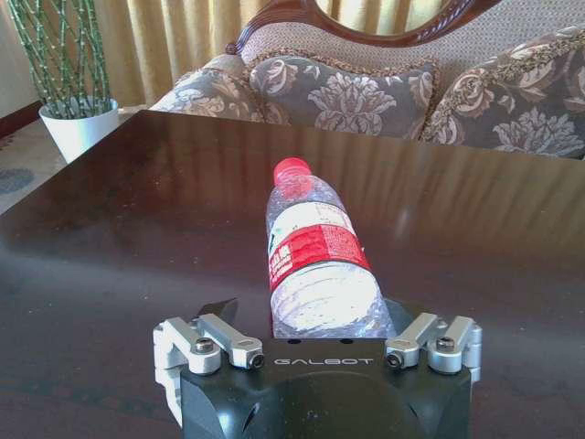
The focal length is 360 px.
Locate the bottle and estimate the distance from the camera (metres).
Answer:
[314,260], 0.197 metres

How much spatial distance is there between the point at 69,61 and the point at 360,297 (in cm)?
187.1

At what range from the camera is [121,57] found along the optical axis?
7.076ft

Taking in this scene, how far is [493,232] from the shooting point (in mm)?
324

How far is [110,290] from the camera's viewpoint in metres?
0.256

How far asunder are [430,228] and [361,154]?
142 millimetres

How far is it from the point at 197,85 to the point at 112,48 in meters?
1.315

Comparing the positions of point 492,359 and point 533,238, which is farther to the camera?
point 533,238

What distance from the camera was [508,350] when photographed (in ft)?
0.756

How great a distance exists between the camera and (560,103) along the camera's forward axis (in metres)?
1.193

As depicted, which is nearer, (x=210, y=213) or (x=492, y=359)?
(x=492, y=359)

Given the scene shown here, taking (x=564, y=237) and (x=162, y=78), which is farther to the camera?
(x=162, y=78)

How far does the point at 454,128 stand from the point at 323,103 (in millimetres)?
478

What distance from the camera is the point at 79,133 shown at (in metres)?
1.618

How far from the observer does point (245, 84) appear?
4.344 ft

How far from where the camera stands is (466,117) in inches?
49.17

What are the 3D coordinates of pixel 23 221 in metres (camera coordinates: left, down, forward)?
(0.233, -0.002, 0.307)

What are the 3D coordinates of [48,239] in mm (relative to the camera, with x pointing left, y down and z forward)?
(202, 12, 294)
